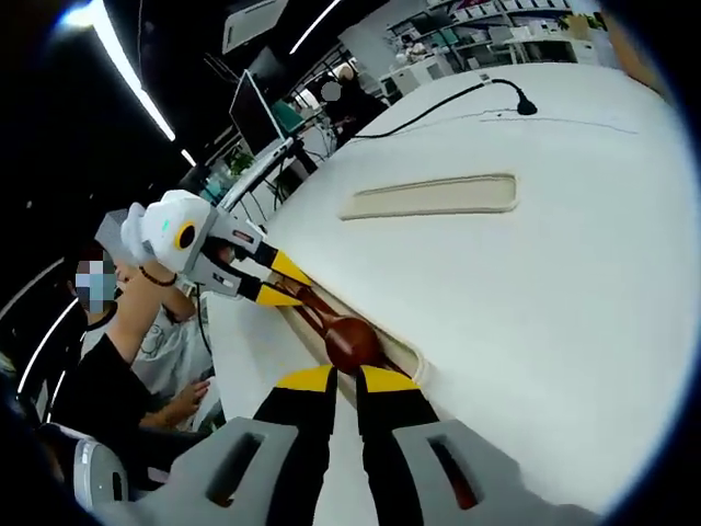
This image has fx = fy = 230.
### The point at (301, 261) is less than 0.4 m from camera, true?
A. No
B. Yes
B

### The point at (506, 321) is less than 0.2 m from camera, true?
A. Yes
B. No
A

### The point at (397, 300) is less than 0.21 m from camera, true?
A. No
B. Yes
B

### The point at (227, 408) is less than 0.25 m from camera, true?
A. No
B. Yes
B

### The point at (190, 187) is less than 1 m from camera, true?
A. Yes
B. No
B

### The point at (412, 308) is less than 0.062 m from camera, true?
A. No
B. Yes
A

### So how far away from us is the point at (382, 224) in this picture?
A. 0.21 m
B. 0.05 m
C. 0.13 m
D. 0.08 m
A

